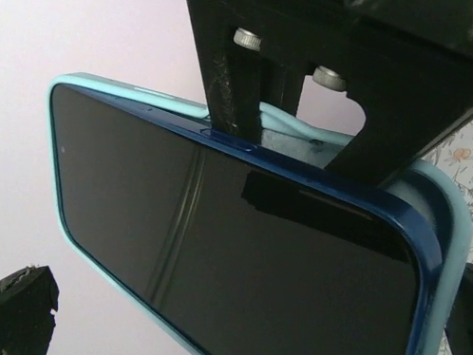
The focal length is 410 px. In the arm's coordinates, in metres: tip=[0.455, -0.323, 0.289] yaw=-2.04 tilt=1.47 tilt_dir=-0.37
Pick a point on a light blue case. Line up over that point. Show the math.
Light blue case: pixel (454, 217)
Spot straight below the gripper: (277, 307)
Error right in the image ~ 0.045 m
Error up in the image ~ 0.000 m
Image right, in the arm's axes = (cos(yaw), sin(yaw)) = (cos(-2.04), sin(-2.04)) = (-0.452, -0.892)
Image up, in the arm's axes = (-sin(yaw), cos(yaw)) = (0.892, -0.452)
Move = error right * image right + error up * image up = 0.045 * (-0.452, -0.892) + 0.000 * (0.892, -0.452) = (-0.020, -0.040) m
New position = tip + move = (0.455, -0.323) + (-0.020, -0.040) = (0.435, -0.363) m
Length of the move = sqrt((-0.020)**2 + (-0.040)**2) = 0.045 m
Lined up already (within 0.02 m)? 0.045 >= 0.02, so no
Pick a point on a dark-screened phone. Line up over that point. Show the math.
Dark-screened phone: pixel (216, 237)
Spot straight below the gripper: (277, 307)
Error right in the image ~ -0.005 m
Error up in the image ~ 0.015 m
Image right, in the arm's axes = (cos(yaw), sin(yaw)) = (cos(-2.04), sin(-2.04)) = (-0.452, -0.892)
Image up, in the arm's axes = (-sin(yaw), cos(yaw)) = (0.892, -0.452)
Move = error right * image right + error up * image up = -0.005 * (-0.452, -0.892) + 0.015 * (0.892, -0.452) = (0.016, -0.002) m
New position = tip + move = (0.455, -0.323) + (0.016, -0.002) = (0.471, -0.325) m
Length of the move = sqrt(0.016**2 + (-0.002)**2) = 0.016 m
Lined up already (within 0.02 m)? 0.016 < 0.02, so yes
